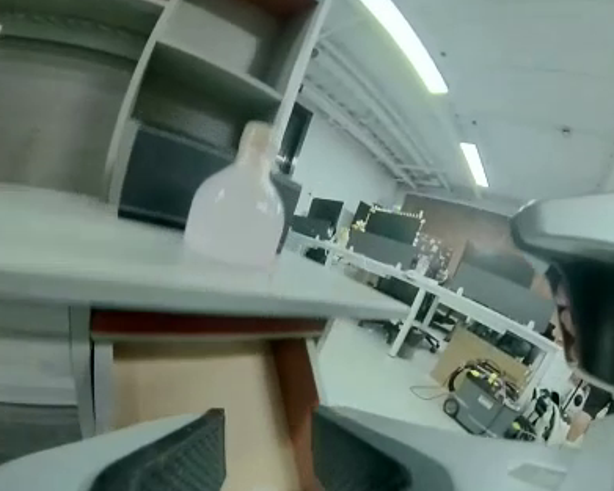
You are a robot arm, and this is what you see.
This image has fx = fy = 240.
Let me know whether the spot at pixel (435, 223) is farther from the camera than 1000 centimeters. Nope.
I'm trying to figure out if the spot at pixel (110, 134) or the spot at pixel (376, 90) is closer to the camera. Which? The spot at pixel (110, 134).
depth from camera for the spot at pixel (145, 152)
Report lengths in cm. 19.4 centimeters.
Is it more than 30 centimeters from the camera to the spot at pixel (132, 223)? Nope.
Seen from the camera, which is farther off, the spot at pixel (159, 261) or the spot at pixel (43, 275)? The spot at pixel (159, 261).
